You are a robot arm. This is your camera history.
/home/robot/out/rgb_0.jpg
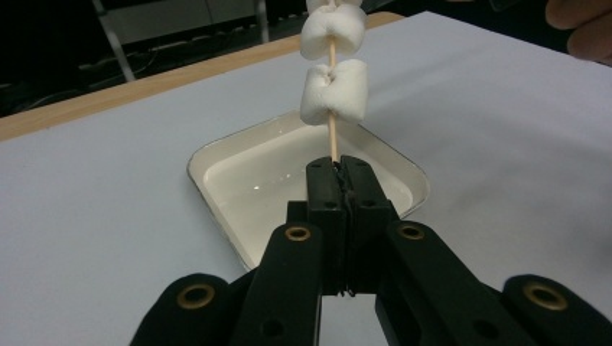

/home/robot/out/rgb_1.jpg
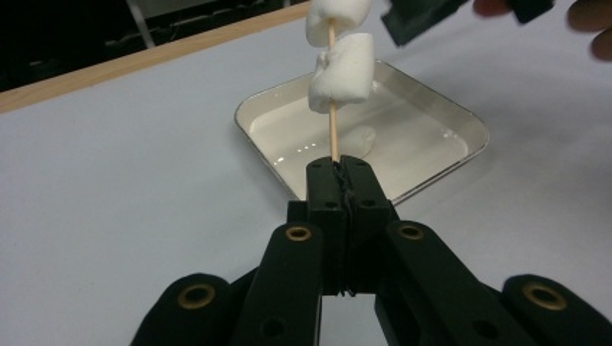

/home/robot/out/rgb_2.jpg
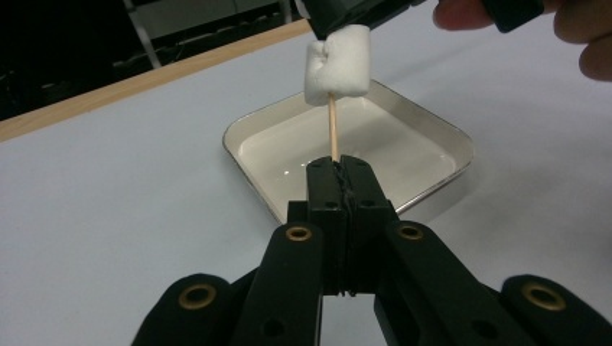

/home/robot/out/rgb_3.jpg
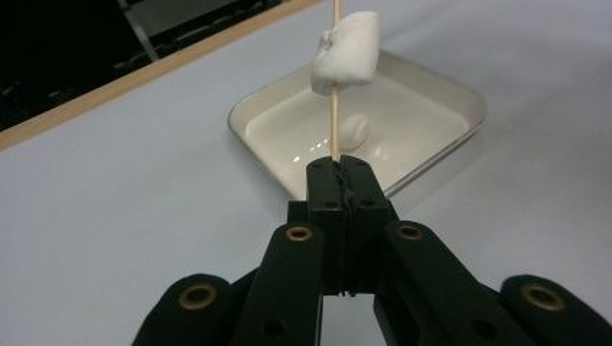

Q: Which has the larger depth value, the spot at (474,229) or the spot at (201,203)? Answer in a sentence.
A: The farther one is the spot at (201,203).
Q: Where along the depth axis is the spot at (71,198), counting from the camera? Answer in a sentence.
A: It's 0.250 m away.
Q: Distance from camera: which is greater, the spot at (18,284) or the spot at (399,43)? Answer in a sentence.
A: The spot at (399,43) is further away.
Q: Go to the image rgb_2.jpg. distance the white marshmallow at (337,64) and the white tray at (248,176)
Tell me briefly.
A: Estimated: 0.136 m.
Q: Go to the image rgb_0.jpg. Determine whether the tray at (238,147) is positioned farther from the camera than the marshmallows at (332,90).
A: Yes
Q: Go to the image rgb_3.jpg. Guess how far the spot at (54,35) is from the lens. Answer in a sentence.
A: The depth is 1.343 m.
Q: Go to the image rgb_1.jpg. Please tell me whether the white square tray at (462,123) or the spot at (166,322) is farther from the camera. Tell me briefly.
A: the white square tray at (462,123)
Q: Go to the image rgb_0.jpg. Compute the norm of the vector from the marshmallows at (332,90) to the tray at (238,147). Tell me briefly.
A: Around 0.200 m.
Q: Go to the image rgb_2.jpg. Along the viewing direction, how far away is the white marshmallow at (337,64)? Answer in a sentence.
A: I'd say 0.102 m.
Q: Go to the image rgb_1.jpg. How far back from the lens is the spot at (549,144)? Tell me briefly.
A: Looks like 0.232 m.
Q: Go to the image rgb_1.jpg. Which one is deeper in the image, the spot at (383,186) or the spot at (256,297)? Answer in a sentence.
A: The more distant is the spot at (383,186).
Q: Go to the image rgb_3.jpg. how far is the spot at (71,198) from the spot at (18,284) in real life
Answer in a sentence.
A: It comes to 0.071 m.
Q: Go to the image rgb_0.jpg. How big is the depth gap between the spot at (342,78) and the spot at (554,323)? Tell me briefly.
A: 0.048 m behind.
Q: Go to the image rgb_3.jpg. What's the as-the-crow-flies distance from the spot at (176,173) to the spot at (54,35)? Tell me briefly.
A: Best guess: 1.592 m.
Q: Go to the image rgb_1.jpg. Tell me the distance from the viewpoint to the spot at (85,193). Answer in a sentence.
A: I'd estimate 0.227 m.
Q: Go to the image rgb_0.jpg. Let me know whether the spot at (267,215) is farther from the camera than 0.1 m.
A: Yes
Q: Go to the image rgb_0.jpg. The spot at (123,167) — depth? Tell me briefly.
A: Depth: 0.279 m.
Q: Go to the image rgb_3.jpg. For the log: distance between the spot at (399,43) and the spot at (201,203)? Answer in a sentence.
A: They're about 0.244 m apart.
